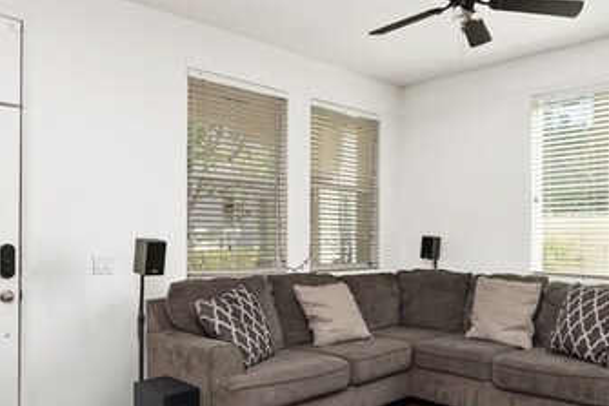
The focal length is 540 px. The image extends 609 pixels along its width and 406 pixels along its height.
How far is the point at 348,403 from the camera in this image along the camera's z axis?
3423 mm

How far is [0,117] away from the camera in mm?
3284

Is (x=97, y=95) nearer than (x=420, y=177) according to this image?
Yes

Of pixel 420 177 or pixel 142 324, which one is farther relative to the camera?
pixel 420 177

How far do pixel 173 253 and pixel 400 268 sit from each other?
2475mm

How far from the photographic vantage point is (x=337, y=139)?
16.4ft

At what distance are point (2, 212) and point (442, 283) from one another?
124 inches

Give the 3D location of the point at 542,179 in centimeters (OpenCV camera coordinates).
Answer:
(201, -20, 430)

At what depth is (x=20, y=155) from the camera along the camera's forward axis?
3340mm

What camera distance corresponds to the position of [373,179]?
17.4ft

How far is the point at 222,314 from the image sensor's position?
3296 mm

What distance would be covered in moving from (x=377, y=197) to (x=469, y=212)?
3.13 ft

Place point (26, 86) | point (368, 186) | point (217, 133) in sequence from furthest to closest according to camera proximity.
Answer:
point (368, 186)
point (217, 133)
point (26, 86)

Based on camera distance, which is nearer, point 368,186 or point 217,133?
point 217,133

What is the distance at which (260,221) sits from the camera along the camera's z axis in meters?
4.39

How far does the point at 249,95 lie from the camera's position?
4.37 meters

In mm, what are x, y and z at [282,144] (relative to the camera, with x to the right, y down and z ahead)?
(-153, -473, 4532)

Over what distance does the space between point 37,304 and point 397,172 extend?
3418 millimetres

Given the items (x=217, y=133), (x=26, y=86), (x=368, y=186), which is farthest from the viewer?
(x=368, y=186)

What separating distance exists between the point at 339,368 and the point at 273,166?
1.83 metres

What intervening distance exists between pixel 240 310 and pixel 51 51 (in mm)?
1900

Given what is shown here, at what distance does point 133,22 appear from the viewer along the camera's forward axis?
12.4 ft

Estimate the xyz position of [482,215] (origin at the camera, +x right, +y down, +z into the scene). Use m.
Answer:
(1.62, 0.12, 4.68)
